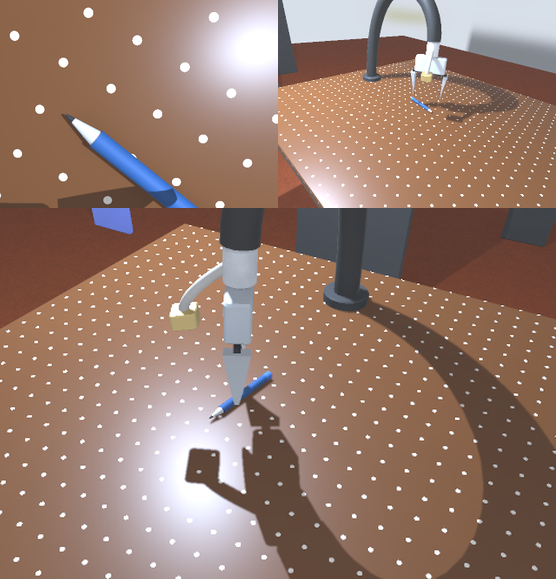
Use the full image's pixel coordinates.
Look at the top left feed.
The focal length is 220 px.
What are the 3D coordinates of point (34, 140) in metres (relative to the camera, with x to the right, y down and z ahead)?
(-0.070, 0.025, 0.143)

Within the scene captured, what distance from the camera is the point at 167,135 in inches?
5.81

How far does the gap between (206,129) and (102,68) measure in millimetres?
78

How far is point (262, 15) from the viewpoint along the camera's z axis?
0.462 ft

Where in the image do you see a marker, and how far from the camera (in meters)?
(131,166), 0.136 meters

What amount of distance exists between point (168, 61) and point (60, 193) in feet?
0.38

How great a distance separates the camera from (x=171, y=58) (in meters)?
0.14

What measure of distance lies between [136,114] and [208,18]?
7.5cm

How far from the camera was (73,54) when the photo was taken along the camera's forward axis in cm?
13.7

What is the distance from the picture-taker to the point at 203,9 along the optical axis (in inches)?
5.45

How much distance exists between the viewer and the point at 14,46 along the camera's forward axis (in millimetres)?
135

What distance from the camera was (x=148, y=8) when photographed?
13.6 centimetres

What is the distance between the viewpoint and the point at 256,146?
0.498 ft

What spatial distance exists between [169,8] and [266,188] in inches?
5.36

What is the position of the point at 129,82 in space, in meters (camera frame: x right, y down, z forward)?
(-0.006, -0.014, 0.142)
